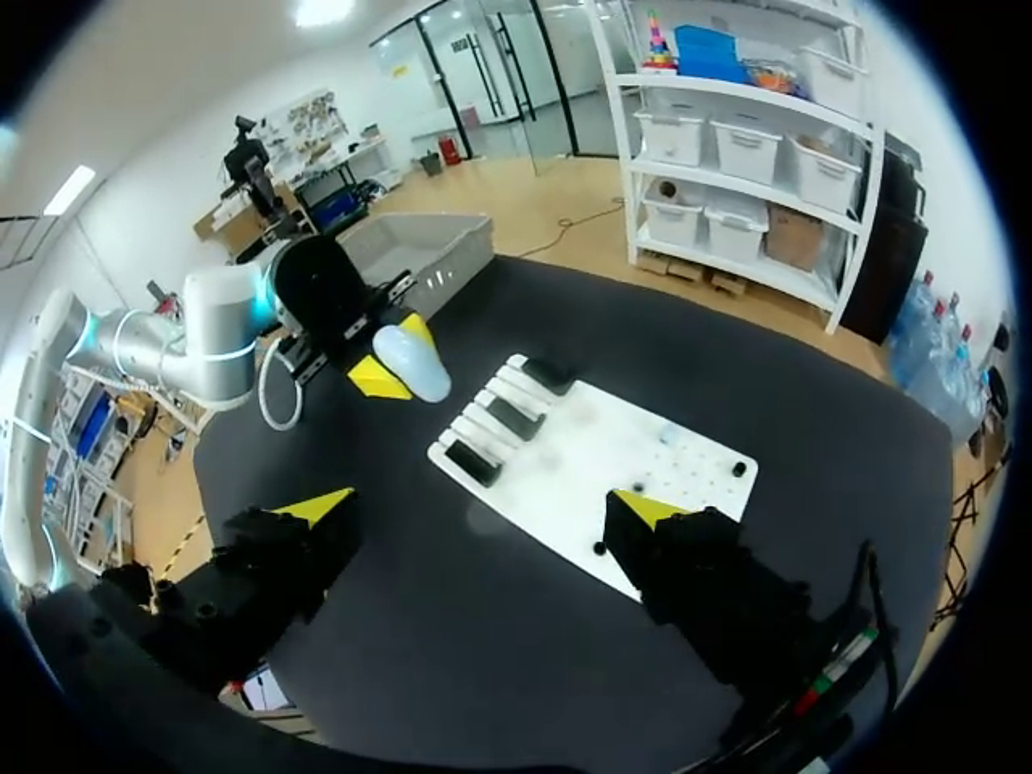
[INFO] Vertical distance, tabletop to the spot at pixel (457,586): 0.0 cm
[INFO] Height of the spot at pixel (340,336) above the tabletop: 15.8 cm
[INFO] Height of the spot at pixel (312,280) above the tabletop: 20.5 cm
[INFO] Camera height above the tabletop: 29.6 cm
